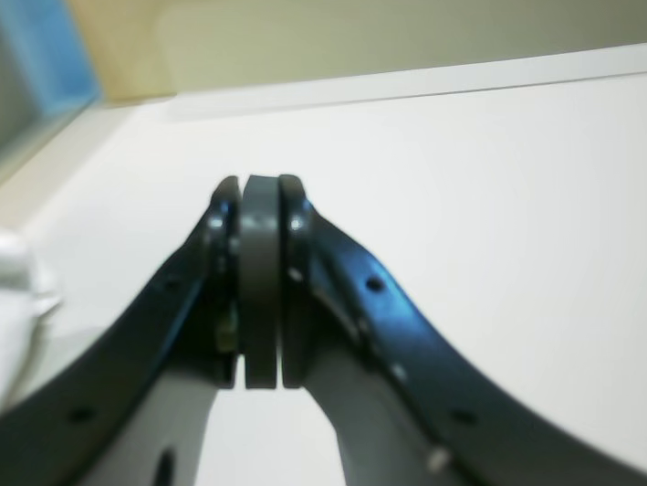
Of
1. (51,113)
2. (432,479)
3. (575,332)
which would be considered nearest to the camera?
(432,479)

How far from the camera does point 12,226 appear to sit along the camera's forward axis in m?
0.399

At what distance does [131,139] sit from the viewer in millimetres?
484

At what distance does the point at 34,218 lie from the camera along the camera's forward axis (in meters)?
0.403

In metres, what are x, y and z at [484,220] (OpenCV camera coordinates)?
(0.108, -0.015, 0.342)

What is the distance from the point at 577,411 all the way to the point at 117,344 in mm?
231

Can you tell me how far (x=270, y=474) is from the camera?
23.5 cm

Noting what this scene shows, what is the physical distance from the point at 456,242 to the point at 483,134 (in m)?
0.137

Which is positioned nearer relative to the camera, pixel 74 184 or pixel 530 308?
pixel 530 308

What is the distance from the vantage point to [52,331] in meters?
0.311

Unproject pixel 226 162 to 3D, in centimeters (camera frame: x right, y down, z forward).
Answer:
(-8.5, -7.1, 43.4)

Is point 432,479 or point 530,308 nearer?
point 432,479

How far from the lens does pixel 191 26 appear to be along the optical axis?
1.622 ft

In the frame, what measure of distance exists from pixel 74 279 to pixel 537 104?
1.321 ft

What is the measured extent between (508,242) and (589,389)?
106 millimetres

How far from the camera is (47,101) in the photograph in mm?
571

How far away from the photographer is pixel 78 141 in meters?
0.497

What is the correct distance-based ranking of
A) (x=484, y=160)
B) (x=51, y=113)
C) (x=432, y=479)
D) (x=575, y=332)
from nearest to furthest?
(x=432, y=479), (x=575, y=332), (x=484, y=160), (x=51, y=113)

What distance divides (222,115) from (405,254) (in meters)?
0.271

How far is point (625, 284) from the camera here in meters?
0.292

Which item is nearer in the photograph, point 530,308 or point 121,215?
point 530,308

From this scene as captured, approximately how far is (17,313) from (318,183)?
8.95 inches

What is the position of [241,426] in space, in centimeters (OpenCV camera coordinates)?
(-4.2, 9.3, 25.4)
